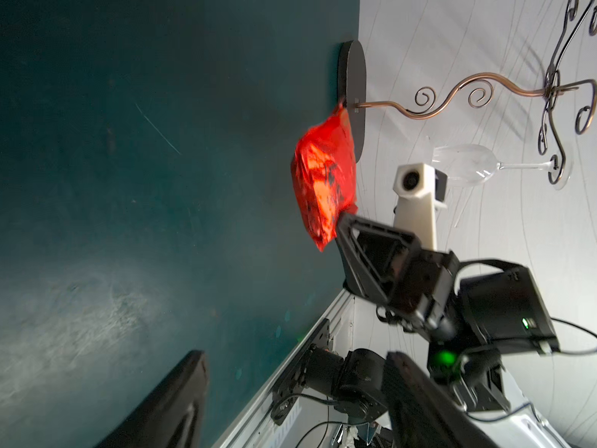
- tip-to-red tea bag at (323, 164) offset: 1.8 cm right; 4.0 cm up; 11.8 cm forward
